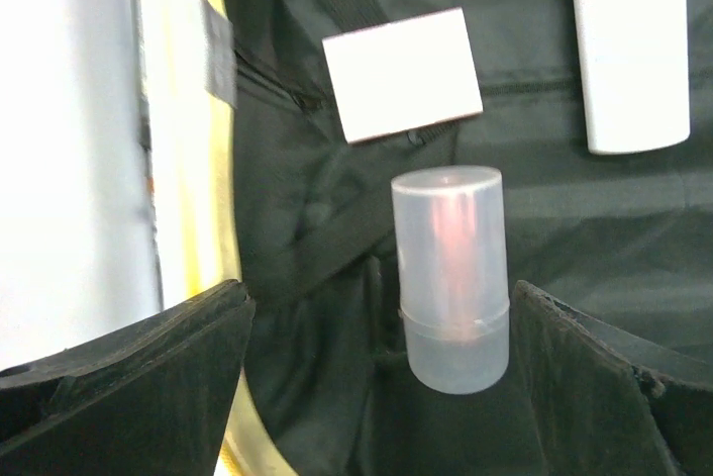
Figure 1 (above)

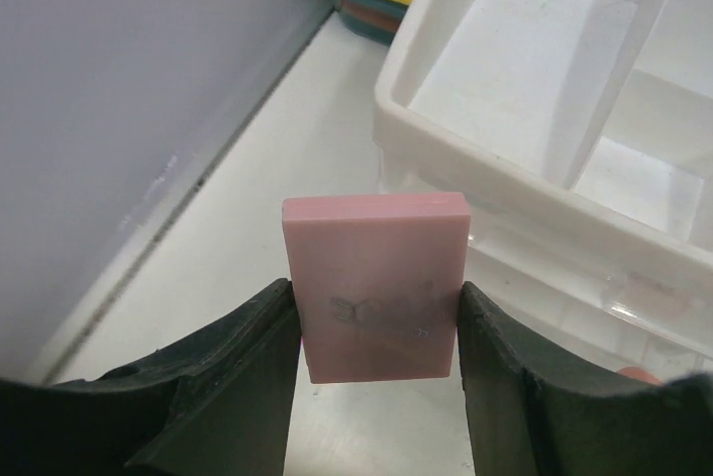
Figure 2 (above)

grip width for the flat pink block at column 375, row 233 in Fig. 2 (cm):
5
